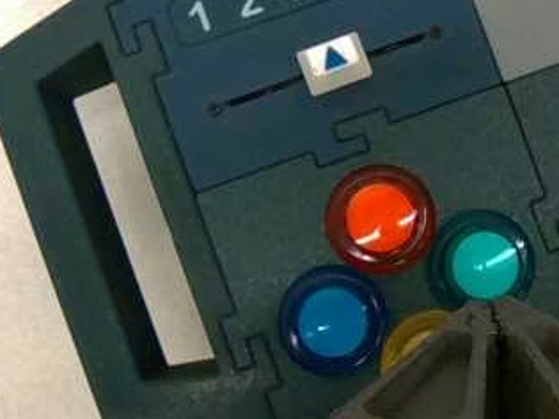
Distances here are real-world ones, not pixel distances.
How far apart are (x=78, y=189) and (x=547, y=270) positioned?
0.142 meters

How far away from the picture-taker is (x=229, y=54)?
0.237 metres

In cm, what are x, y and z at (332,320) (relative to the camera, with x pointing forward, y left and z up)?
(22.3, -1.6, -3.2)

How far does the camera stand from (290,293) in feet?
0.752

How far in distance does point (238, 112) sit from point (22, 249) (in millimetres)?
137

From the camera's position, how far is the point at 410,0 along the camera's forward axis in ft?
0.759

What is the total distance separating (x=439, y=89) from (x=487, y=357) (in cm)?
13.8

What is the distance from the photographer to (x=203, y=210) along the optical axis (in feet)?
0.775

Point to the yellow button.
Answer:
[409,338]

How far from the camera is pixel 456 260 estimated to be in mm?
219

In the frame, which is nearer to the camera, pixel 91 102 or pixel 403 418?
pixel 403 418

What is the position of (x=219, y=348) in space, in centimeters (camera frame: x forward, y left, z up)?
(23.5, 1.6, -4.1)

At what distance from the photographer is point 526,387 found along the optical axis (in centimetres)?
10.4

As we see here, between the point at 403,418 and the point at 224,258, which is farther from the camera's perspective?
the point at 224,258

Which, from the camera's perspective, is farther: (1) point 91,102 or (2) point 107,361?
(1) point 91,102

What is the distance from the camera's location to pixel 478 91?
22.9 cm

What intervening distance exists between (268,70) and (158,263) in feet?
0.379

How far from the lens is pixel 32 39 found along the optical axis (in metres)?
0.244
